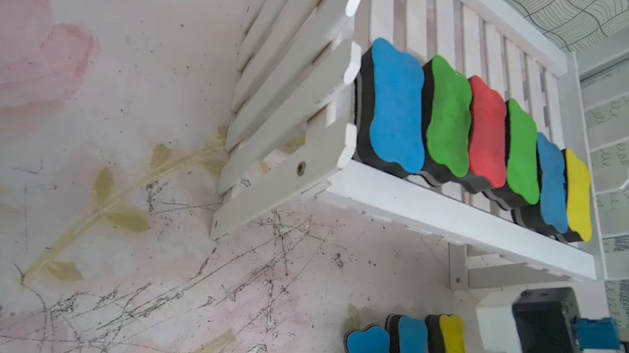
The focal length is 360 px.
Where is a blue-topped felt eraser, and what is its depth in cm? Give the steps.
Pixel: (391, 77)
Opposite edges: (389, 42), (391, 173)
Size in pixels = √((391 − 389)² + (173 − 42)²) = 131 px
Real size ≈ 7.2 cm
Distance = focal length × real size / size in pixels = 360 × 7.2 / 131 = 19.8 cm
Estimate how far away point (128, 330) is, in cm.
24.3
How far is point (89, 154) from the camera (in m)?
0.250
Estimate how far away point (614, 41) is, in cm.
32.3
